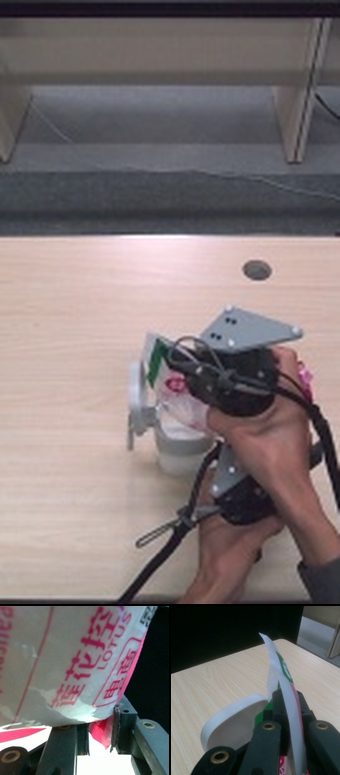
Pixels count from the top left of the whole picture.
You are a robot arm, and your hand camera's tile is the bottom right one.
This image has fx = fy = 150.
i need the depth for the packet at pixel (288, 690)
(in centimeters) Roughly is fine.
~9 cm
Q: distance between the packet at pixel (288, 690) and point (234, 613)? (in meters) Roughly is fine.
~0.85 m
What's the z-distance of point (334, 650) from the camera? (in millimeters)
~1717 mm
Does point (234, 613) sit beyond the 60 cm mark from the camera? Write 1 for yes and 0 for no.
1
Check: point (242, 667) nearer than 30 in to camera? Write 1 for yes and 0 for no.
1
